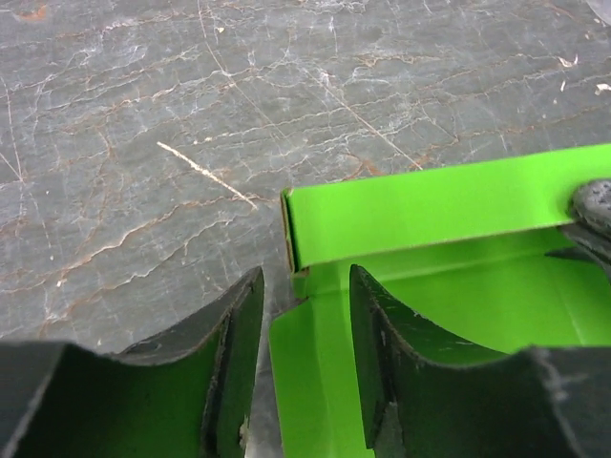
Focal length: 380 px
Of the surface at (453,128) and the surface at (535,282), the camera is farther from the surface at (453,128).
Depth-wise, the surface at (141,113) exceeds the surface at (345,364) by 4.7 cm.
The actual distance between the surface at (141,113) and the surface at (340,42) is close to 12.5 cm.
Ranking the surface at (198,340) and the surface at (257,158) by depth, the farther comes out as the surface at (257,158).
